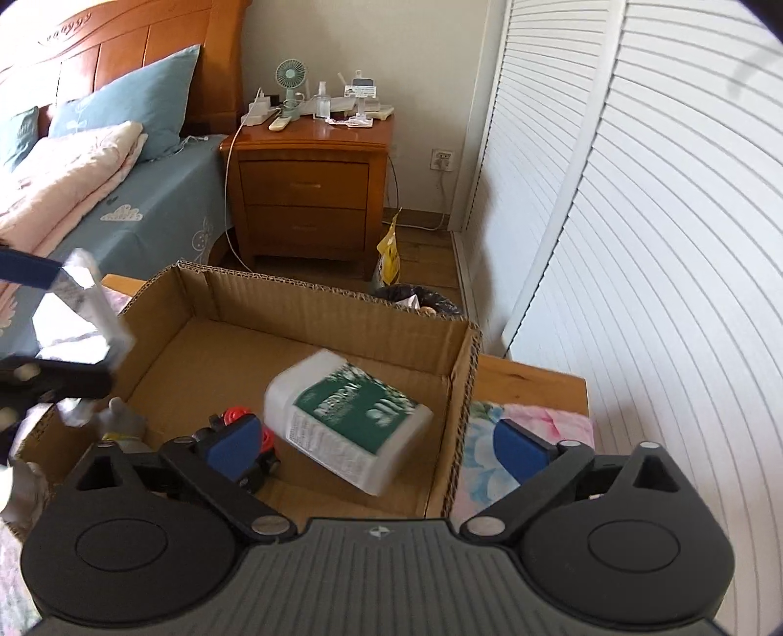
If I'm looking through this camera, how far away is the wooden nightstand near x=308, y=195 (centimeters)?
The depth of the wooden nightstand near x=308, y=195 is 98.3 cm.
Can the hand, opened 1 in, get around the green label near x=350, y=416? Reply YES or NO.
NO
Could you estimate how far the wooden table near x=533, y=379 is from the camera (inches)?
The camera sees the wooden table near x=533, y=379 at a depth of 11.8 in.
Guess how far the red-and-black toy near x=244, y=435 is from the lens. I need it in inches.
Along the camera's viewing axis, the red-and-black toy near x=244, y=435 is 4.3 in out.
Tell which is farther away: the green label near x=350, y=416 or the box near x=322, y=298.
In this photo, of the green label near x=350, y=416 and the box near x=322, y=298, the more distant one is the box.
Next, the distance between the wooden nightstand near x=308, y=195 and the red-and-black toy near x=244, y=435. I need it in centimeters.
The distance separating the wooden nightstand near x=308, y=195 and the red-and-black toy near x=244, y=435 is roughly 98.8 cm.
